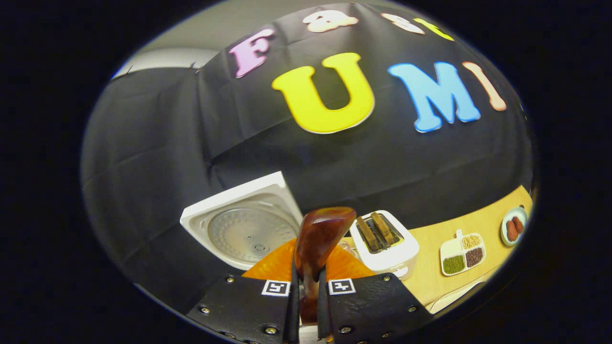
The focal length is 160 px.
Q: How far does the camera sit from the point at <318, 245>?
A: The camera is 7.2 cm from the point at <318, 245>.
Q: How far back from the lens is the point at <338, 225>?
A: Close to 6.9 cm.
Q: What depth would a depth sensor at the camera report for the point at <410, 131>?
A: Looks like 40.3 cm.
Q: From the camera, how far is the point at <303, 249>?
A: Around 7.5 cm.
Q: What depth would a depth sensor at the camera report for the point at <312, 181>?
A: Approximately 54.4 cm.
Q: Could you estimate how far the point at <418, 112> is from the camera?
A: I'd say 37.3 cm.
